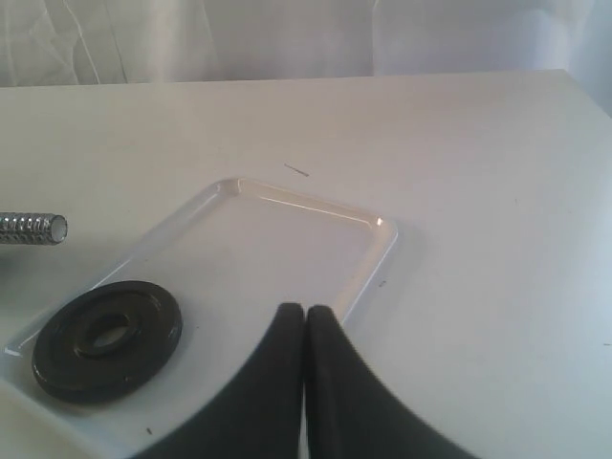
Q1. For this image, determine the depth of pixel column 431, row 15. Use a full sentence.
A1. Along the camera's viewing axis, pixel column 431, row 15 is 0.625 metres out.

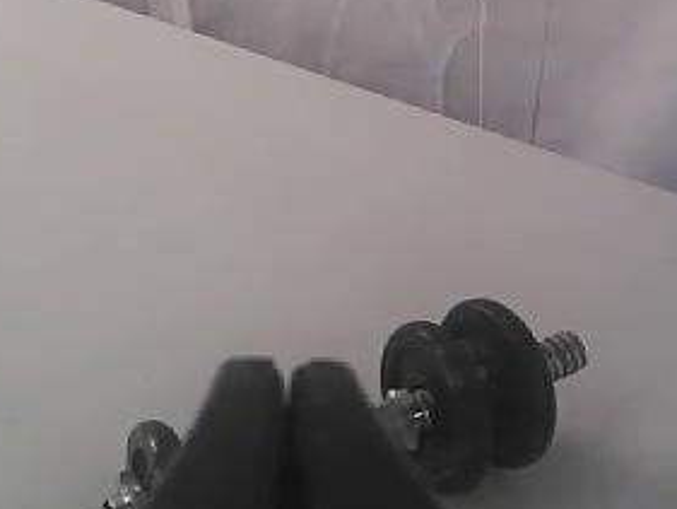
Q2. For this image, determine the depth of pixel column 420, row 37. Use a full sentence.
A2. Along the camera's viewing axis, pixel column 420, row 37 is 0.936 metres out.

